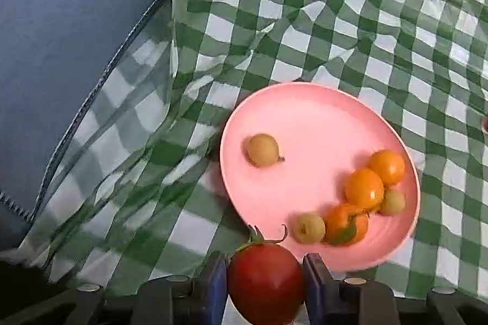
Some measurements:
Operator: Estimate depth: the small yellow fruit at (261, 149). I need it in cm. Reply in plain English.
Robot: The small yellow fruit at (261, 149) has a depth from the camera of 36.5 cm.
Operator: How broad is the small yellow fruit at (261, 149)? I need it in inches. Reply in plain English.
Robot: For the small yellow fruit at (261, 149), the width is 1.2 in.
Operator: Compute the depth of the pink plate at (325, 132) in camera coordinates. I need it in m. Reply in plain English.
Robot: The camera is separated from the pink plate at (325, 132) by 0.414 m.
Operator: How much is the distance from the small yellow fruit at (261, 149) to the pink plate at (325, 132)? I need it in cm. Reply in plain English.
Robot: The pink plate at (325, 132) lies at a distance from the small yellow fruit at (261, 149) of about 8.4 cm.
